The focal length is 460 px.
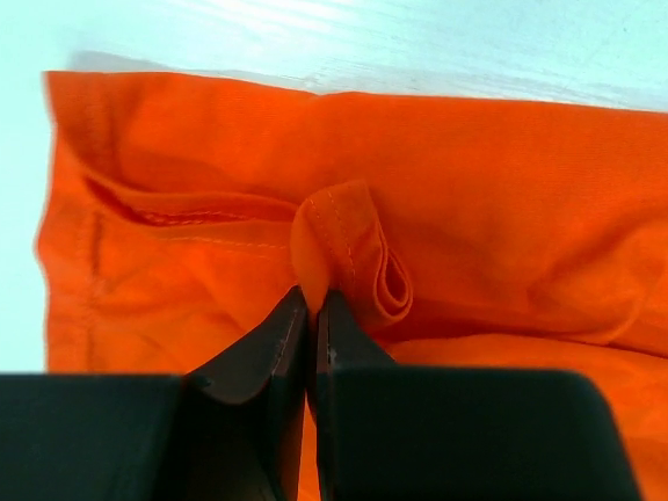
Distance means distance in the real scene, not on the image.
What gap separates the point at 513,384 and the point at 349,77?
14.0 cm

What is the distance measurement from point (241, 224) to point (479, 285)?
89 millimetres

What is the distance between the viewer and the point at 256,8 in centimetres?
14.8

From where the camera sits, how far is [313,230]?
15.3cm

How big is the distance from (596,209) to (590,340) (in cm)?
5.0

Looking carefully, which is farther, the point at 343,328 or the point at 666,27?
the point at 666,27

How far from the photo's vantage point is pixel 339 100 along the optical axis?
15.0cm

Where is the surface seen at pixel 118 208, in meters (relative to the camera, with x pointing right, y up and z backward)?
(-0.075, 0.015, -0.156)

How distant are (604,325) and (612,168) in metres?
0.058

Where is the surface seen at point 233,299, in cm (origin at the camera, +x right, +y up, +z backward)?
(-3.7, -1.8, -16.8)

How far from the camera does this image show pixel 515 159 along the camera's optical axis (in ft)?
0.504

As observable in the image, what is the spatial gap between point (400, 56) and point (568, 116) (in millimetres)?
60

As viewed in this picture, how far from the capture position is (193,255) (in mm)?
167

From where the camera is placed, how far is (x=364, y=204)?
15.4cm

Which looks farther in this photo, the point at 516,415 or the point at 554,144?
the point at 554,144

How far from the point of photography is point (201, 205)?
0.154 m

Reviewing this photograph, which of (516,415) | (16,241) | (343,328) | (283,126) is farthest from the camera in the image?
(16,241)

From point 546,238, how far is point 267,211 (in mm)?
99

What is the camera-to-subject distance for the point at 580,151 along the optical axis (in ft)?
0.502

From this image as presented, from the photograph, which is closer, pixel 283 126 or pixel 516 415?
pixel 516 415

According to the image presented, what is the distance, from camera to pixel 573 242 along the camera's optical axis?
161mm

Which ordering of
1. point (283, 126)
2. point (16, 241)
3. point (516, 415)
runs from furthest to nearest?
1. point (16, 241)
2. point (283, 126)
3. point (516, 415)

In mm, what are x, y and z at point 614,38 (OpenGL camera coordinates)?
(95, 72, -152)
